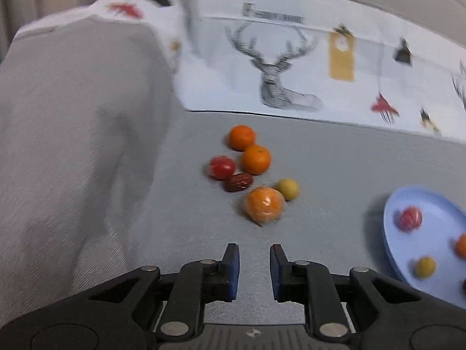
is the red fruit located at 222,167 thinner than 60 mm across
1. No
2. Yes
2
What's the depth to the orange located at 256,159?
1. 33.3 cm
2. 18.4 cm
1
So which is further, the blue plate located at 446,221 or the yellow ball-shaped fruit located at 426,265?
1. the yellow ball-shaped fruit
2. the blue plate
2
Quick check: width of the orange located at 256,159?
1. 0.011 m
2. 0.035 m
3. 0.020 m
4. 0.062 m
2
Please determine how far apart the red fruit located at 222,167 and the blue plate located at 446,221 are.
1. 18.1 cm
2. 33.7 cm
2
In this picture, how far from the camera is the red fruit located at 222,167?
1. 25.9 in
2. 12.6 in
2
